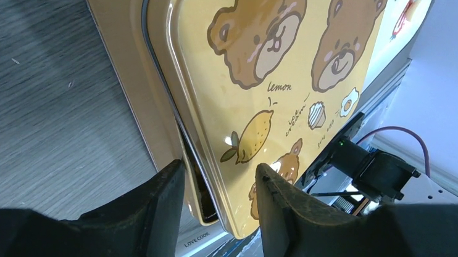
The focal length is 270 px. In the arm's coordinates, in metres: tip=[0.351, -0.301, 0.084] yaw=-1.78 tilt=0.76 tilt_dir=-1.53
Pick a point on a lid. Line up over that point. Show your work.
Lid: pixel (264, 45)
Where the gripper would land: (218, 163)
Offset right in the picture ~ 0.022 m
Offset up in the picture ~ 0.064 m
Picture right, in the arm's axes = (cos(yaw), sin(yaw)) = (cos(-1.78), sin(-1.78)) = (-0.208, -0.978)
Picture up, in the arm's axes = (-sin(yaw), cos(yaw)) = (0.978, -0.208)
Move = offset right * picture right + offset up * picture up = 0.022 * (-0.208, -0.978) + 0.064 * (0.978, -0.208) = (0.058, -0.035) m
New position = tip + move = (0.351, -0.301) + (0.058, -0.035) = (0.409, -0.336) m
Length of the move = sqrt(0.058**2 + (-0.035)**2) = 0.068 m
Lined up already (within 0.02 m)? 0.068 >= 0.02, so no
